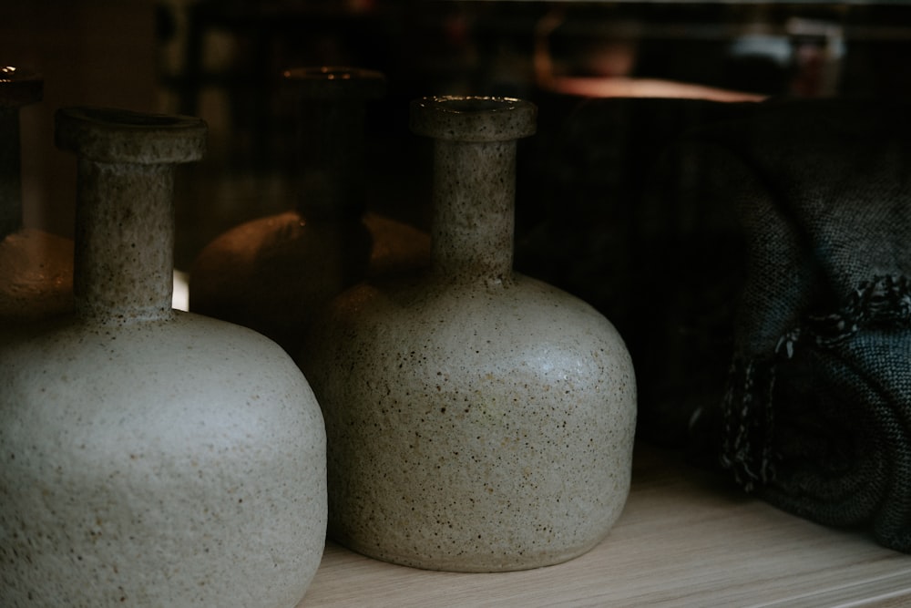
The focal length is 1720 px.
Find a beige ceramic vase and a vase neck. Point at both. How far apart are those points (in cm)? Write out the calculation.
Beige ceramic vase: pixel (474, 382), depth ≈ 80.6 cm
Vase neck: pixel (125, 208), depth ≈ 74.7 cm
Offset in the image plane ≈ 17.2 cm
Depth offset = 80.6 − 74.7 = 5.9 cm
Straight-line distance = √(offset in the image plane² + depth offset²) = √(17.2² + 5.9²) = 18.2 cm
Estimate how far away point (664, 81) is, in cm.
102.8
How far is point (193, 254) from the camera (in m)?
0.911
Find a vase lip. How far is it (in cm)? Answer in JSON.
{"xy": [130, 135], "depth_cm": 73.0}
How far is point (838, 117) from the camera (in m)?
1.002
